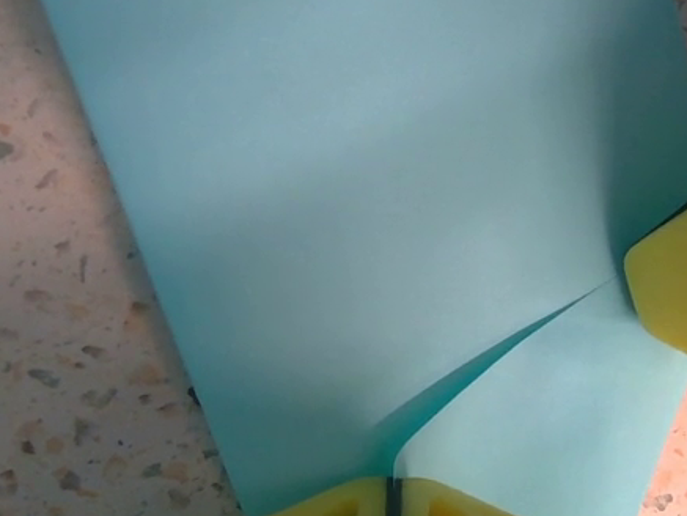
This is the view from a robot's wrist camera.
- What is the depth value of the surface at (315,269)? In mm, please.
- 92 millimeters
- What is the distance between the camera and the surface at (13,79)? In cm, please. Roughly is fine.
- 8 centimeters
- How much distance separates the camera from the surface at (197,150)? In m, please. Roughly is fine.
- 0.09 meters
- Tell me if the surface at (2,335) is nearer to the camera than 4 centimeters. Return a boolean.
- false
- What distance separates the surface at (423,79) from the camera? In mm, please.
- 95 millimeters
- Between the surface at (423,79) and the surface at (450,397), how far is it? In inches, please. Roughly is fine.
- 2 inches
